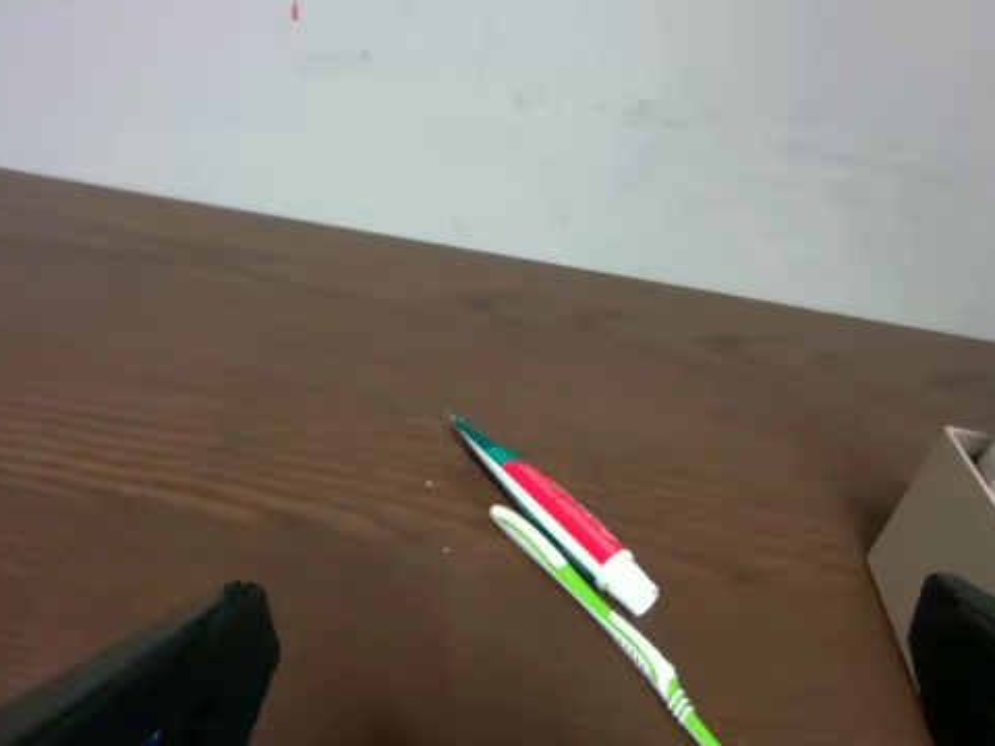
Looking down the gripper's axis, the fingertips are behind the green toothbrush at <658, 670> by 121 millimetres.
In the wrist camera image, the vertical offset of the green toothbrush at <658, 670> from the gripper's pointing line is 156 millimetres down.
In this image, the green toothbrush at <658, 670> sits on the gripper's right.
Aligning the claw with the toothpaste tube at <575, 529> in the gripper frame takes 1 millimetre left and 132 millimetres down.
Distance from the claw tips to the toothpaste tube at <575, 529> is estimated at 224 millimetres.
